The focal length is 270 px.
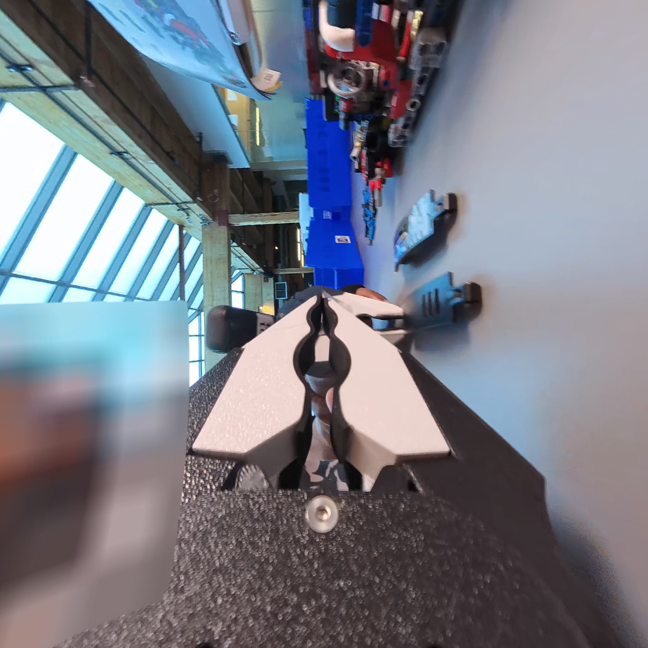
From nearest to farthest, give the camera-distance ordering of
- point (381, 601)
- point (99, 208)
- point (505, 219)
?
point (381, 601) → point (505, 219) → point (99, 208)

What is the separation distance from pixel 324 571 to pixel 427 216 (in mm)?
153

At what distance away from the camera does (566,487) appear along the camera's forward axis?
7.7cm

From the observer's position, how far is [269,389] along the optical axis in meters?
0.079

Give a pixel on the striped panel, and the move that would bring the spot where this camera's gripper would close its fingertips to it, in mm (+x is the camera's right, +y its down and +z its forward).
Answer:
(441, 305), offset (58, 5, -18)

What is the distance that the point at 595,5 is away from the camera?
0.065 meters

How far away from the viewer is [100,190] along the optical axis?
4489mm

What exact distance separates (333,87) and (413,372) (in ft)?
0.611

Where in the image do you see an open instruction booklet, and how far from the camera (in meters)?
(182, 38), 0.347 meters

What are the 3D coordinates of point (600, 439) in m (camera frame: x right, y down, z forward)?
(0.068, 0.028, 0.067)

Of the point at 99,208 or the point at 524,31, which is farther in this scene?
the point at 99,208

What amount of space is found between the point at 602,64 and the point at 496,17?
0.064 meters

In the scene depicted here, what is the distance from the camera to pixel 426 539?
4.7 centimetres

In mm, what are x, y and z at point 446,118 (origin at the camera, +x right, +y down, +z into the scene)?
(65, -109, 144)

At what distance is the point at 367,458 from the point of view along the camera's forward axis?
0.070m

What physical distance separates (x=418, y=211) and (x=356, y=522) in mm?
156

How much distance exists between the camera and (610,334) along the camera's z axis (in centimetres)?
6.4

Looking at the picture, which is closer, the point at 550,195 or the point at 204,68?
the point at 550,195

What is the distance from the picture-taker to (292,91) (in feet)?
14.526
